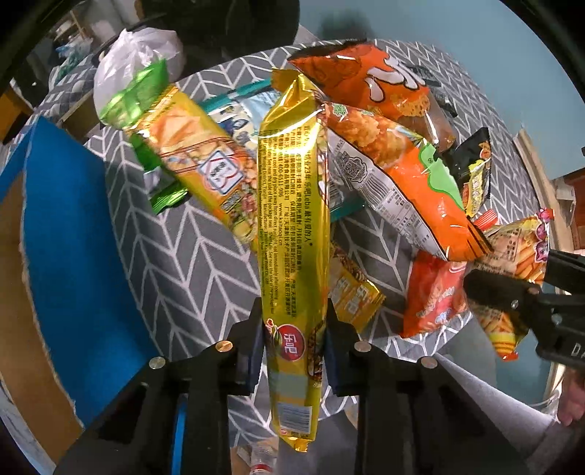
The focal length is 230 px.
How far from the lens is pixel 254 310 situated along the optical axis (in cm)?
10.2

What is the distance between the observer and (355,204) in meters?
0.176

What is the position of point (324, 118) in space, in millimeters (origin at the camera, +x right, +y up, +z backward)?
(13, 48, -75)

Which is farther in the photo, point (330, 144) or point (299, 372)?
point (330, 144)

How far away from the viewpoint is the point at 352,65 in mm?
128

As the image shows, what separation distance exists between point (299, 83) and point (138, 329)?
20.2 cm

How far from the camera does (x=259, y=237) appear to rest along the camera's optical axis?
0.088m

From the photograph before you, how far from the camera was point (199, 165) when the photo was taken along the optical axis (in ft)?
0.377

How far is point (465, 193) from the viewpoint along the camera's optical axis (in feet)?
0.505

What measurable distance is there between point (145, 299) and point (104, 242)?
0.063 meters

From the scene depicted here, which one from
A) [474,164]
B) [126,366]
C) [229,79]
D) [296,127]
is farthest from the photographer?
[229,79]

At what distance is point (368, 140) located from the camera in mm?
123

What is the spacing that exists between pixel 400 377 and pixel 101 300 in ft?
0.595

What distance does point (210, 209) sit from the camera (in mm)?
123

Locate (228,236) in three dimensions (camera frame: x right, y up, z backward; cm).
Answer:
(-4.9, 0.7, -17.3)

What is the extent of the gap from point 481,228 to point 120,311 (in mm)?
332

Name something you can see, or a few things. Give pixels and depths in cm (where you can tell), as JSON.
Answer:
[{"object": "white plastic bag", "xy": [135, 54]}, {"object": "blue cardboard box", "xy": [69, 255]}, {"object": "yellow-green pack", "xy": [193, 156], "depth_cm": 11.4}, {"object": "long gold cracker pack", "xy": [292, 219], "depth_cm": 8.2}]

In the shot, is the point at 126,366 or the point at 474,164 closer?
the point at 126,366
